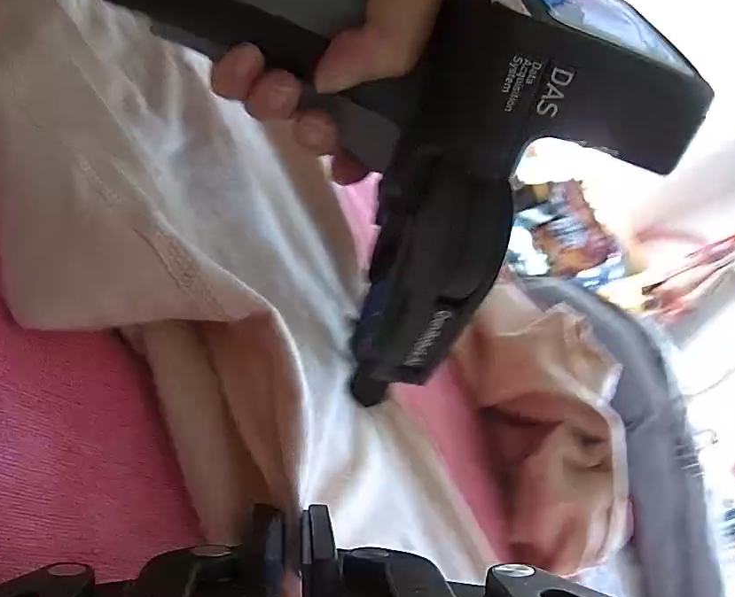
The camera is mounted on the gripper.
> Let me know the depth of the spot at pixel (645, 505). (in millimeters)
Approximately 942 mm.
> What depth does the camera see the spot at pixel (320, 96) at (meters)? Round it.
Approximately 0.17 m.
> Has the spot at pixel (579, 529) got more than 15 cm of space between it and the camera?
Yes.
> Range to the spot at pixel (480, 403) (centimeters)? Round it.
Approximately 41 cm.
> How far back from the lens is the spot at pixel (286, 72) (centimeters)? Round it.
Approximately 17 cm.
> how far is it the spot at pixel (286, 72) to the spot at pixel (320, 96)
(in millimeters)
Approximately 11 mm.
